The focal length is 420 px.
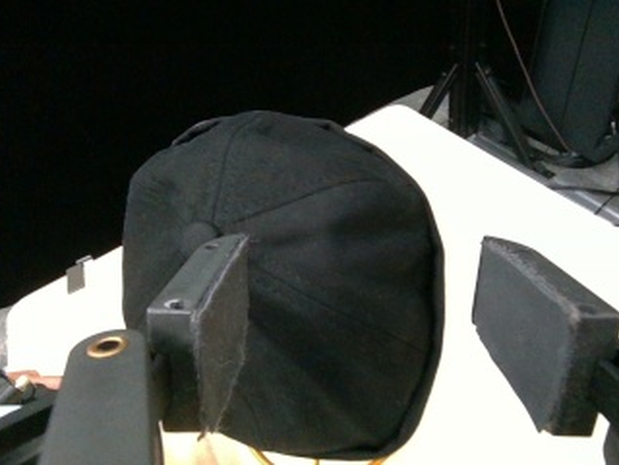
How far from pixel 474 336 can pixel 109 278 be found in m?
0.42

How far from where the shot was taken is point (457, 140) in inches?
21.52

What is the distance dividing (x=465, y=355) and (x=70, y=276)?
468 millimetres

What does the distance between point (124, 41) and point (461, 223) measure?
2.778 feet

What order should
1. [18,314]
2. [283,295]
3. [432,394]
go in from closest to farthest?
1. [283,295]
2. [432,394]
3. [18,314]

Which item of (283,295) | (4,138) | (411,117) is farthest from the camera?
(4,138)

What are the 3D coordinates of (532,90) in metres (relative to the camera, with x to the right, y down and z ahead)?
(0.681, -0.433, 1.255)

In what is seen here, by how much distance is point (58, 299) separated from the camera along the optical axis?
1.685ft

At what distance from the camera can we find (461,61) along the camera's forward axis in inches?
50.50

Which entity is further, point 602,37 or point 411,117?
point 602,37

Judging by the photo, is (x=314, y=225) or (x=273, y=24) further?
(x=273, y=24)

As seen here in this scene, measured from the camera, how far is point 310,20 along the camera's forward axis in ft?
3.61

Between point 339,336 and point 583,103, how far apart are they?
1.32 m

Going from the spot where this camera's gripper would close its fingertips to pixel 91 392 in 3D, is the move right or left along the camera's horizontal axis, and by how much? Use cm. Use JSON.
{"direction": "left", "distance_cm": 4.1}

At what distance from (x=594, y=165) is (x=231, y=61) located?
1135 mm

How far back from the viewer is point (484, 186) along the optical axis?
18.94 inches

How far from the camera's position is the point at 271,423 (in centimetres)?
17.8

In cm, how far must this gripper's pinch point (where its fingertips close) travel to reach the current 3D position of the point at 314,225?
5.4

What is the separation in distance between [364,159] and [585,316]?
134 mm

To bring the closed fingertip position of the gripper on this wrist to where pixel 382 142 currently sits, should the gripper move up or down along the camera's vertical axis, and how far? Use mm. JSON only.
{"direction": "up", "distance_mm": 130}

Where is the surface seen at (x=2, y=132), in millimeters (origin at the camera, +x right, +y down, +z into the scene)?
(-666, -217, 925)

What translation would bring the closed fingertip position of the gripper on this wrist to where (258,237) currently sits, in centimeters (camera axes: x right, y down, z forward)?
(-3.1, -0.5, 5.0)

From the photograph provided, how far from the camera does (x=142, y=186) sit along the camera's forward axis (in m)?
0.20

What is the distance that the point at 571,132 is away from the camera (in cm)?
123.9

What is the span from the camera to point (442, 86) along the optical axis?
1330 millimetres

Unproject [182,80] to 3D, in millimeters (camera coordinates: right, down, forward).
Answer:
(-310, -373, 1036)

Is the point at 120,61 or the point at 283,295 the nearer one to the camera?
the point at 283,295
